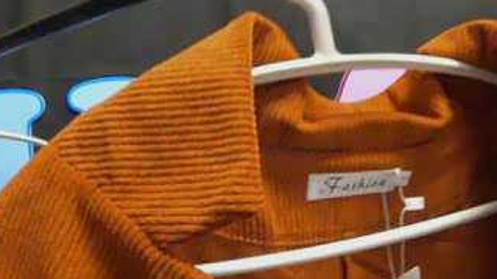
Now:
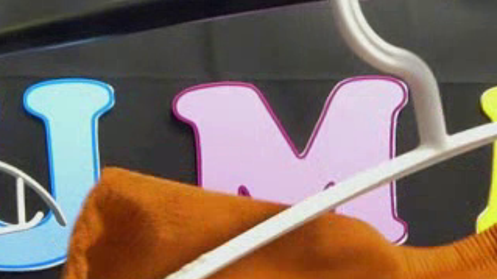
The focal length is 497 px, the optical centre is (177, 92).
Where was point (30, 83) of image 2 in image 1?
[72, 84]
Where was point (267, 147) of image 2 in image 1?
hidden
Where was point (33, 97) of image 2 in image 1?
[75, 95]
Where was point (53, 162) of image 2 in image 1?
hidden
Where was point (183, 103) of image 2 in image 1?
hidden
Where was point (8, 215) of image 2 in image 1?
hidden
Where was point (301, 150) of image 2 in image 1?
hidden
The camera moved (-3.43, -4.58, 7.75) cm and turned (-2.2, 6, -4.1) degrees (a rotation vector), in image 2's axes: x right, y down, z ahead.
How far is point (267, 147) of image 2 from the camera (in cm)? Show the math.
Match in image 1: hidden, so can't triangulate
Estimated depth ~ 63.6 cm
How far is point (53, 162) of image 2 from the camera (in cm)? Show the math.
Match in image 1: hidden, so can't triangulate
Estimated depth ~ 65.1 cm
